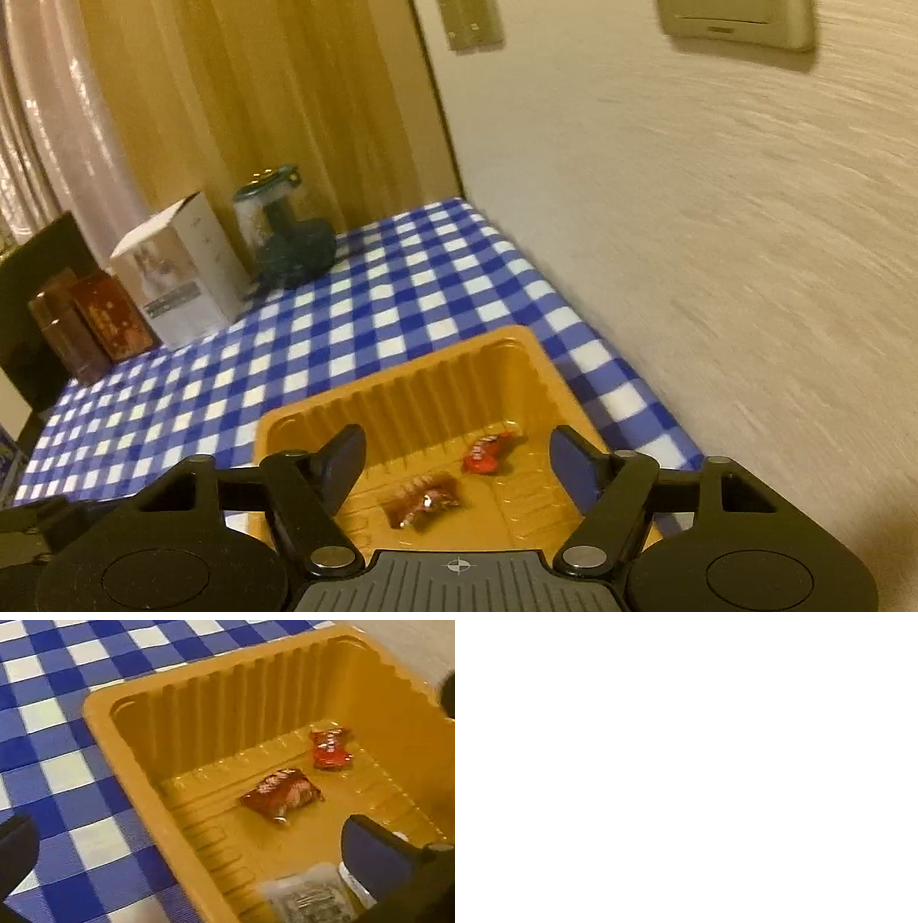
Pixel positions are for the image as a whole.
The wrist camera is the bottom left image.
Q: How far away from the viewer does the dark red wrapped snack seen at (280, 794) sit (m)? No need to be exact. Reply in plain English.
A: The dark red wrapped snack seen at (280, 794) appears at a camera distance of 0.28 m.
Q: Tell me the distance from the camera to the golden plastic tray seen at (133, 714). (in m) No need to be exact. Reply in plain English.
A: The distance from the camera to the golden plastic tray seen at (133, 714) is 0.27 m.
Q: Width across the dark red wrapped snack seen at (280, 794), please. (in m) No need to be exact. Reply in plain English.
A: The real-world width of the dark red wrapped snack seen at (280, 794) is close to 0.03 m.
